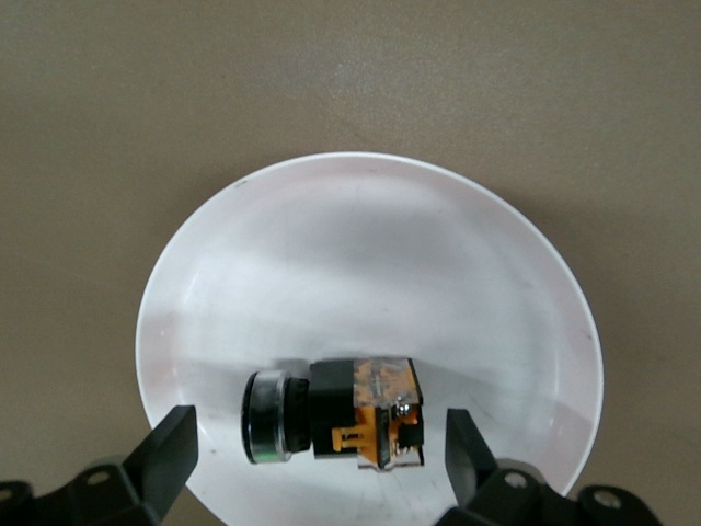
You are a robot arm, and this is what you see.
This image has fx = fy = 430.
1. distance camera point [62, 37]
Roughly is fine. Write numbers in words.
Seventeen centimetres
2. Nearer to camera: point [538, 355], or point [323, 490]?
Point [538, 355]
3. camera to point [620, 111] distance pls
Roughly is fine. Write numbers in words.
Fifteen centimetres
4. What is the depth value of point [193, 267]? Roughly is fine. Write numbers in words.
Eighteen centimetres
